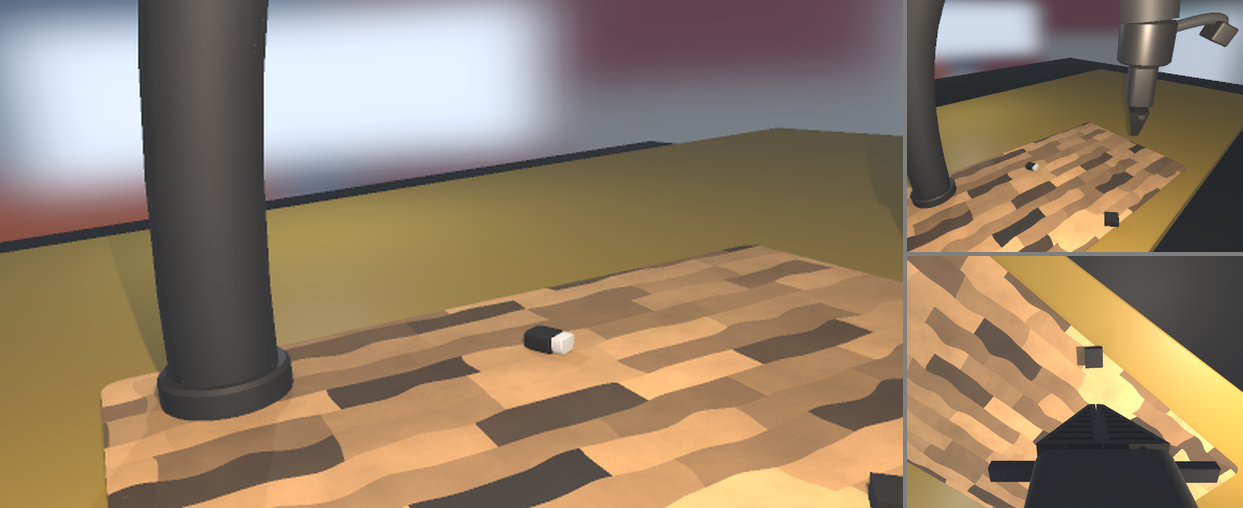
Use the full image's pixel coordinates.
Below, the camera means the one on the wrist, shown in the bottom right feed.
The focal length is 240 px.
[request] Give the along-axis distance from the fingertip plane to the block.
1: 27 mm 2: 52 mm 3: 187 mm 4: 98 mm
[reply] 3
[request] Is the pointing axis of your fingers within 10 mm of the block?
1: No 2: Yes
[reply] 1
